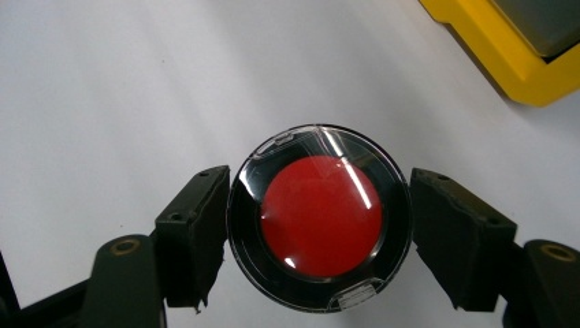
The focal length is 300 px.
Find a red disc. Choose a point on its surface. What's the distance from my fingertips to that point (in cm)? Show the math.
Where the fingertips would meet: pixel (313, 181), depth ≈ 11.2 cm
Red disc: pixel (320, 222), depth ≈ 8.2 cm
Forward = object depth − fingertip depth = 8.2 − 11.2 = -3.0 cm
Right of the fingertips ≈ 0.0 cm
Down from the fingertips ≈ 1.0 cm
Distance = √(forward² + right² + down²) = √((-3.0)² + 0.0² + 1.0²) = 3.2 cm
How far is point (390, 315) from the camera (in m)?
0.15
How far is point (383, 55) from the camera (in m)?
0.19
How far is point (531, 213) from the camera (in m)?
0.16
